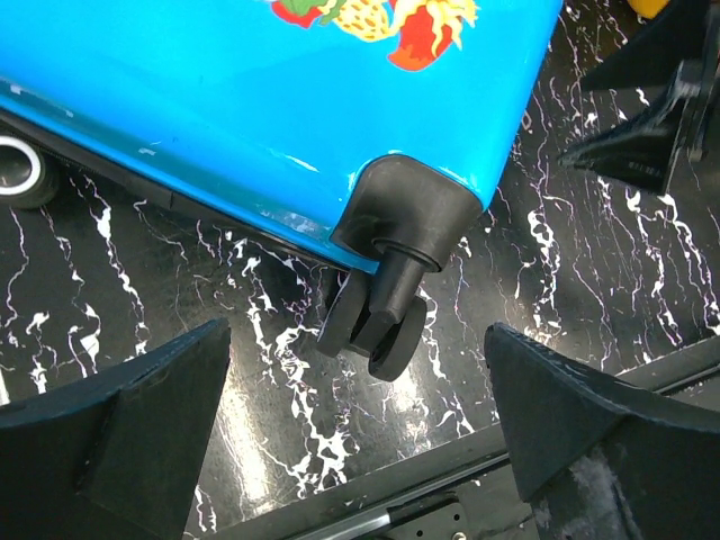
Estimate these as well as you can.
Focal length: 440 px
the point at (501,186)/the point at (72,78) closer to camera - the point at (72,78)
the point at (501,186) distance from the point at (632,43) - 173 mm
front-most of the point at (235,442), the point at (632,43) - the point at (632,43)
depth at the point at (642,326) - 497 mm
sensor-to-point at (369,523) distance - 422 mm
